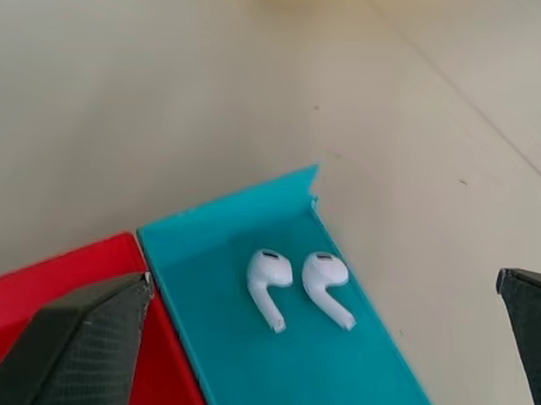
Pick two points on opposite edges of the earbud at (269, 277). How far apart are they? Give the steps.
Real span: about 3.3 cm
Endpoints: (269, 250), (269, 325)
Span in pixels = 325 - 250 = 75 px
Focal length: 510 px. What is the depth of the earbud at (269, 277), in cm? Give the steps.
Depth = focal length * real span / span in pixels = 510 * 3.3 / 75 = 22.4 cm
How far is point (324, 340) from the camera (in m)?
0.221
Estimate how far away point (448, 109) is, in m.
0.296
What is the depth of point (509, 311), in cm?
10.0
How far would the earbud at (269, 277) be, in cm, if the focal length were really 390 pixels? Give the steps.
Depth = focal length * real span / span in pixels = 390 * 3.3 / 75 = 17.2 cm
